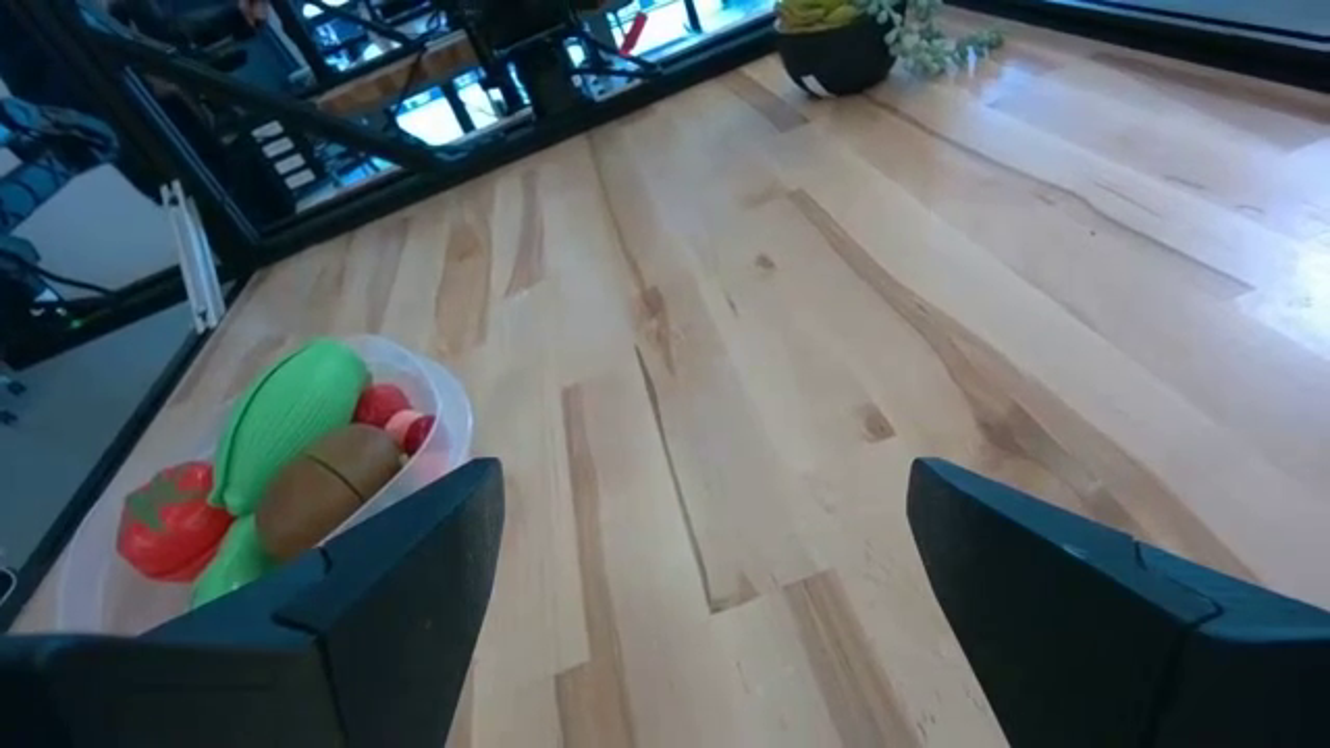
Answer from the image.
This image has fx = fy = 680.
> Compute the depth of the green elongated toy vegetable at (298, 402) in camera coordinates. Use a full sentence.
The distance from the camera to the green elongated toy vegetable at (298, 402) is 305 millimeters.
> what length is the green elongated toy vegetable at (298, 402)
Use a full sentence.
The object referred to as the green elongated toy vegetable at (298, 402) is roughly 83 millimeters long.
